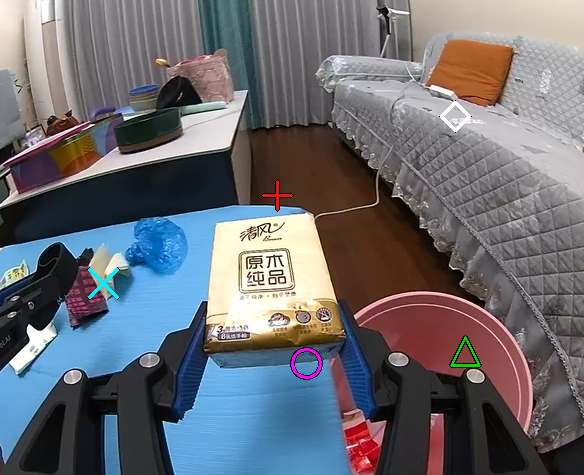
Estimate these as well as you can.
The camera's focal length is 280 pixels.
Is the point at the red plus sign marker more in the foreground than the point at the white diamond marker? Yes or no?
No.
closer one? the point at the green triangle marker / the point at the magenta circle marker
The point at the magenta circle marker.
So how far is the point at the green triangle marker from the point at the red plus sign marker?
100.0 centimeters.
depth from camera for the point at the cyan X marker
27.2 centimeters.
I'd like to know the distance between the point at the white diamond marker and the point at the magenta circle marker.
71.9 centimeters.
